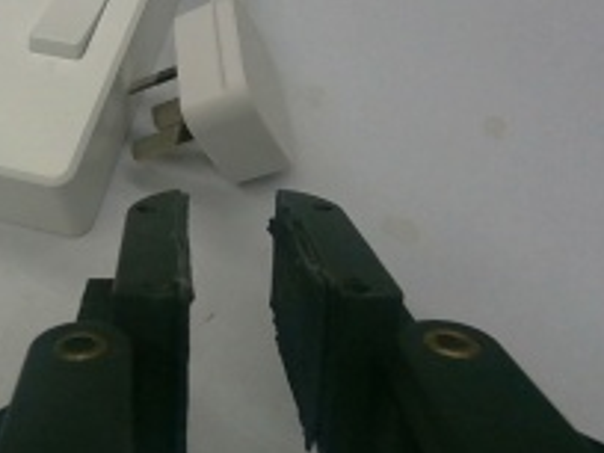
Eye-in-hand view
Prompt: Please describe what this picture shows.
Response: The picture shows the open dark jaws of a gripper over a pale surface, with a white plug lying ahead of them beside a white casing that is only partly in view.

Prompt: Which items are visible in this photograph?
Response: The items in view are a white plug with metal prongs, part of a white casing with a raised rectangular piece on top, and a pair of dark gripper jaws, all over a pale surface.

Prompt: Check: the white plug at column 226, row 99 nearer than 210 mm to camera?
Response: Yes

